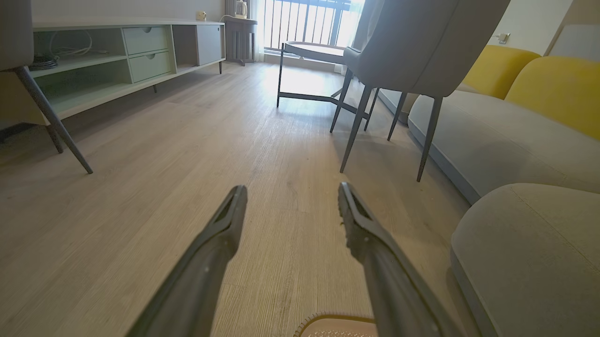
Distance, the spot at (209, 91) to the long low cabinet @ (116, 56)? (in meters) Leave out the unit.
0.85
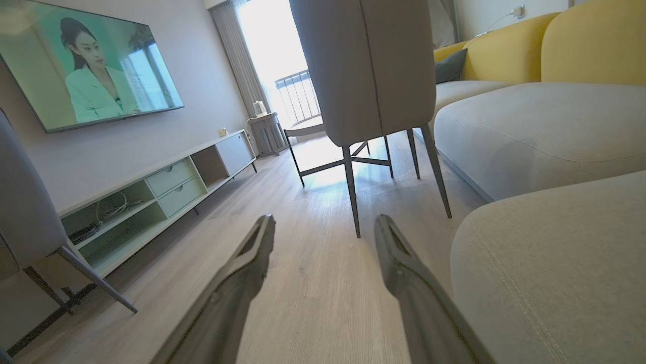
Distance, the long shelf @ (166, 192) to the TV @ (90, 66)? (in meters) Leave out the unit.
1.10
